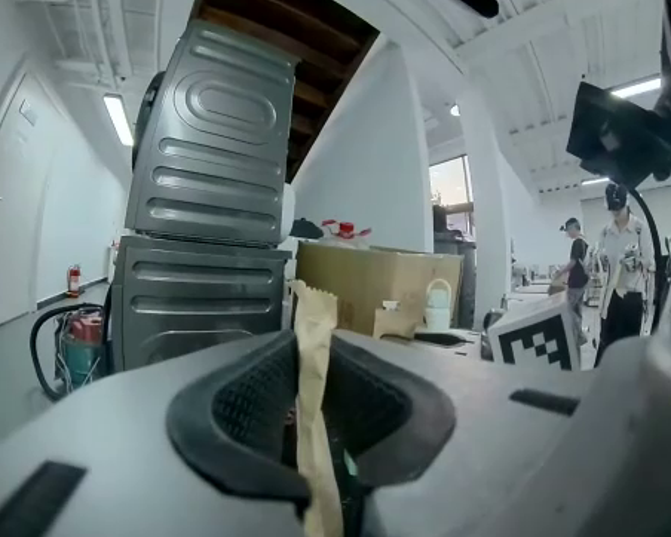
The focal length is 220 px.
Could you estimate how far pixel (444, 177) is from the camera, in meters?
~4.822 m

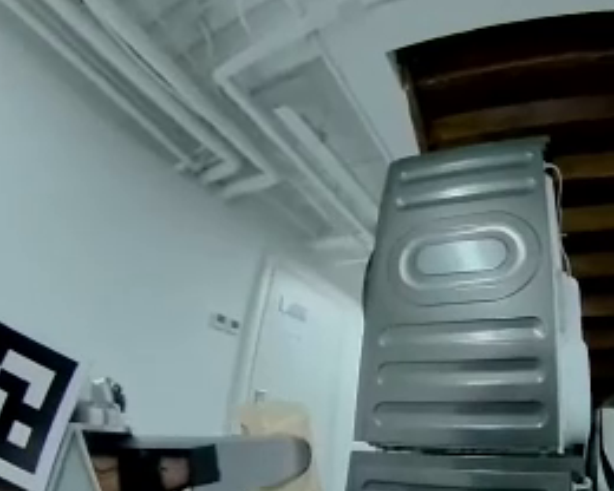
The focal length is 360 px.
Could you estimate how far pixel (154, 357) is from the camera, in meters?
~1.960 m

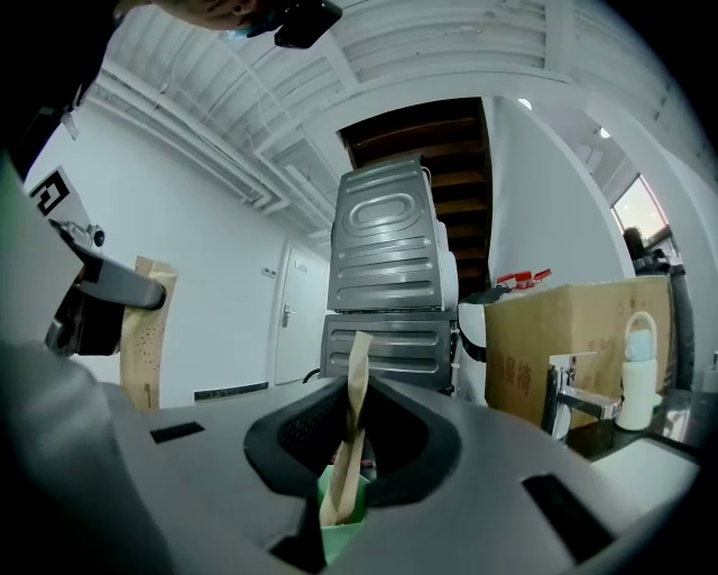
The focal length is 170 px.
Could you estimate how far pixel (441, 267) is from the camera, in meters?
~0.585 m

